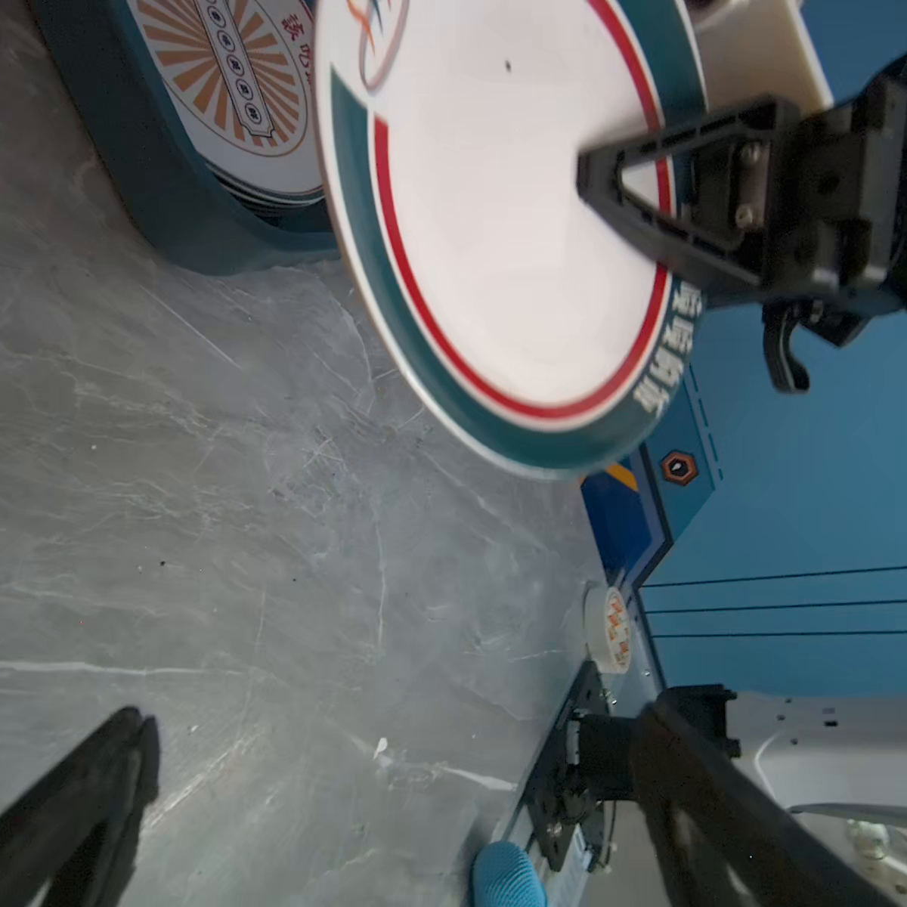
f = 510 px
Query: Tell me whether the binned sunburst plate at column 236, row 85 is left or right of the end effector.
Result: left
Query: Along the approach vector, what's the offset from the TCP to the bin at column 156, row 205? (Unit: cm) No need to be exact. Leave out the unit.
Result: 19
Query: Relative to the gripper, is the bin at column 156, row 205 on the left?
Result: yes
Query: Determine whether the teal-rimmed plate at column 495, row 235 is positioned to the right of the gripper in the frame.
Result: yes
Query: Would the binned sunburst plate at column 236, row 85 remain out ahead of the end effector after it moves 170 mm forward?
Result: yes
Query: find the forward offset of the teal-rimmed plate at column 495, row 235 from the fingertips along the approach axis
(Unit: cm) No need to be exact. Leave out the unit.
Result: 11
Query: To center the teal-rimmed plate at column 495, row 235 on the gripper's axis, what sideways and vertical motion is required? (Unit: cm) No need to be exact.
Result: right 3; up 7
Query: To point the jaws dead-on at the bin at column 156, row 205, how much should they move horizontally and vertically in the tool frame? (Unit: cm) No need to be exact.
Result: left 10; up 8
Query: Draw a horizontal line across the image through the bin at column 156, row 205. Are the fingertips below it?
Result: yes
